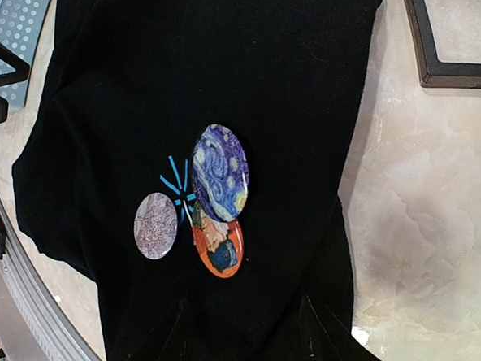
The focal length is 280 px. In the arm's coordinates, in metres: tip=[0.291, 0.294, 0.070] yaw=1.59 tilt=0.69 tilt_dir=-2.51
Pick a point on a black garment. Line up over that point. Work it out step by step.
Black garment: at (166, 54)
Spot straight below the gripper: (273, 283)
Offset right in the image ~ -0.072 m
Offset up in the image ~ 0.138 m
Image right, in the arm's axes = (cos(yaw), sin(yaw)) = (cos(1.59), sin(1.59)) = (-0.019, 1.000)
Image up, in the arm's axes = (-sin(yaw), cos(yaw)) = (-1.000, -0.019)
Move = offset right * image right + offset up * image up = -0.072 * (-0.019, 1.000) + 0.138 * (-1.000, -0.019) = (-0.137, -0.075) m
Goal = tip + move = (0.291, 0.294) + (-0.137, -0.075) = (0.154, 0.219) m
Distance to move = sqrt((-0.137)**2 + (-0.075)**2) = 0.156 m
Lined up to begin with (within 0.02 m)? 0.156 >= 0.02, so no
